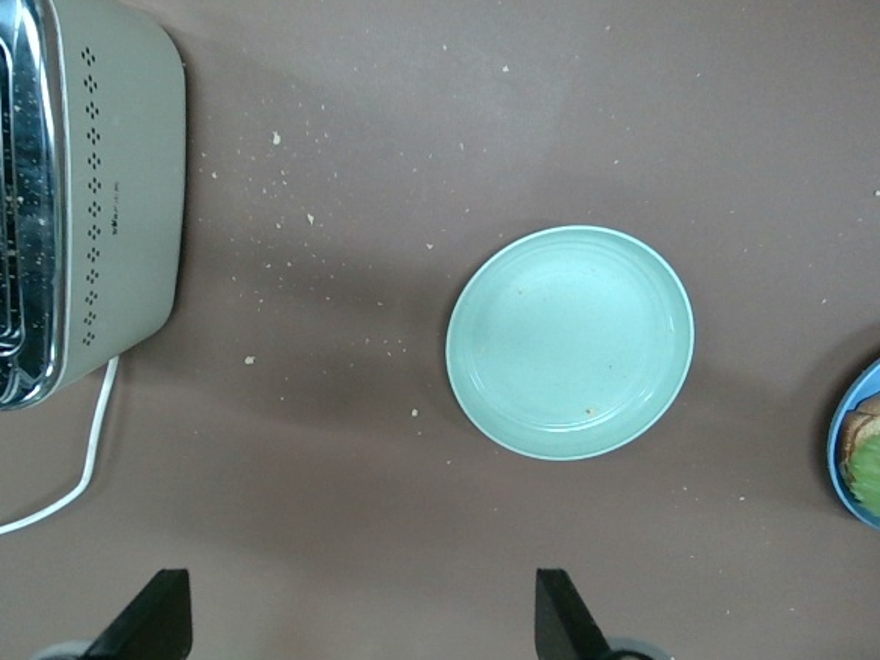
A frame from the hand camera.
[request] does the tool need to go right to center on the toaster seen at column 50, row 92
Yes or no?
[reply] No
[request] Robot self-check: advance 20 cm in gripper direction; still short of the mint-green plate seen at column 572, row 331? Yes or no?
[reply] Yes
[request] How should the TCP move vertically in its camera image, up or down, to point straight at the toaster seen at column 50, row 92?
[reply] Up
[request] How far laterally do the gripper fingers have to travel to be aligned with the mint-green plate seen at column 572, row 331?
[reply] Right 15 cm
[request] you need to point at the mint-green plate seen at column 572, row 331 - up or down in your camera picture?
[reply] Up
